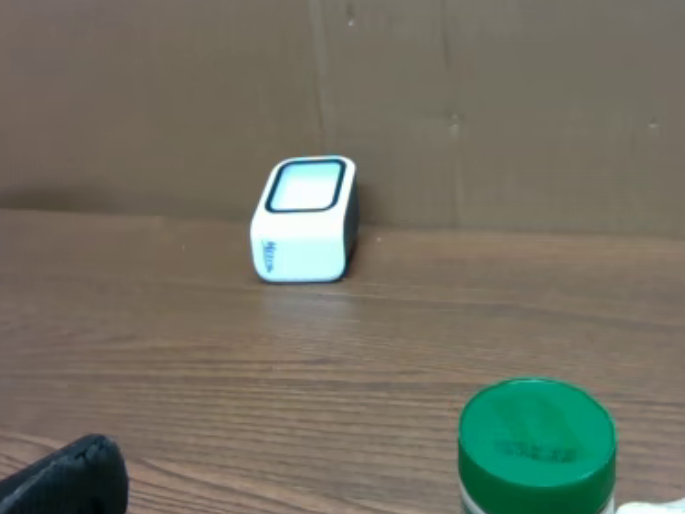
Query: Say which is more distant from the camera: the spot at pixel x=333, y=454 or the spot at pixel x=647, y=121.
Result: the spot at pixel x=647, y=121
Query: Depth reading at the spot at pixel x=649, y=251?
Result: 535mm
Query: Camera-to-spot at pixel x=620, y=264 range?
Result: 518mm
